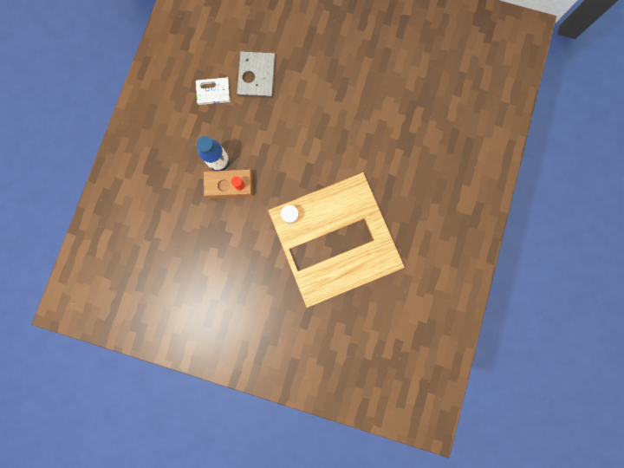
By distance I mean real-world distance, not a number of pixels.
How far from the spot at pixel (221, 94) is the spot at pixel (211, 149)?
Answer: 18.3 cm
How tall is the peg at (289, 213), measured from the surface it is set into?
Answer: 3.1 cm
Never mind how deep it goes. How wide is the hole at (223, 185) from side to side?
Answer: 2.6 cm
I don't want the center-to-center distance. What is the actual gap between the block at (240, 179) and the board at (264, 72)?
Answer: 17.4 cm
